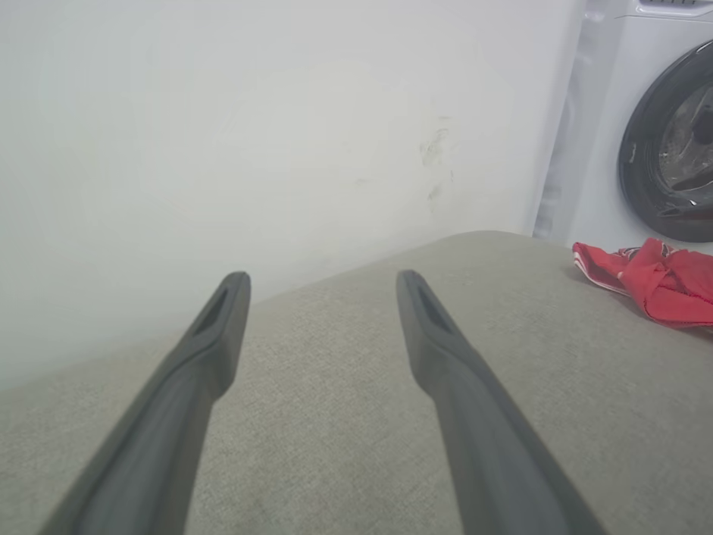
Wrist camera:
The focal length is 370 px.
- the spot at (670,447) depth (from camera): 23.2 cm
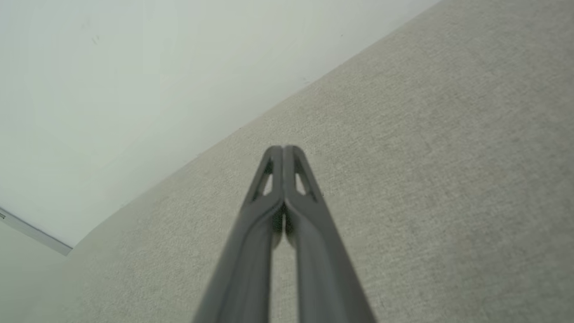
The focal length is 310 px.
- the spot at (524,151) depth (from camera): 18.0 cm
